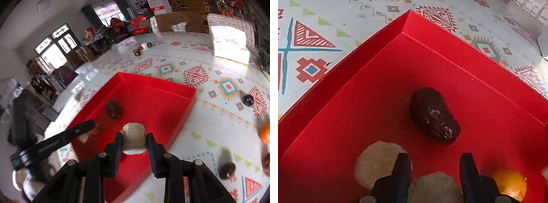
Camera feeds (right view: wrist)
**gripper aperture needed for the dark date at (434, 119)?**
1.2 inches

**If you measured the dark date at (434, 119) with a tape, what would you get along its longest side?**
2.0 inches

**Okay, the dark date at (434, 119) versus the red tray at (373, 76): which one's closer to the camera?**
the dark date

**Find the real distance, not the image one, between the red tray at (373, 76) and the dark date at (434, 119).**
3.0 inches

